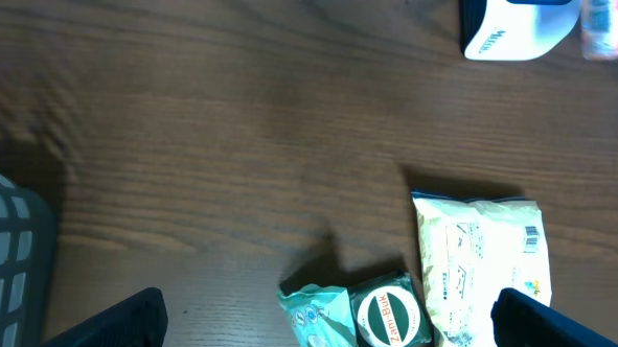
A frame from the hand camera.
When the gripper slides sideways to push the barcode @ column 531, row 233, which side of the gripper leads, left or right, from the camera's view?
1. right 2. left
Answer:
1. right
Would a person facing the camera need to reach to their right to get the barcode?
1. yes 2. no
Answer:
2. no
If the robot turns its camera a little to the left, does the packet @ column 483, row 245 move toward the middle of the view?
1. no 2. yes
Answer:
1. no
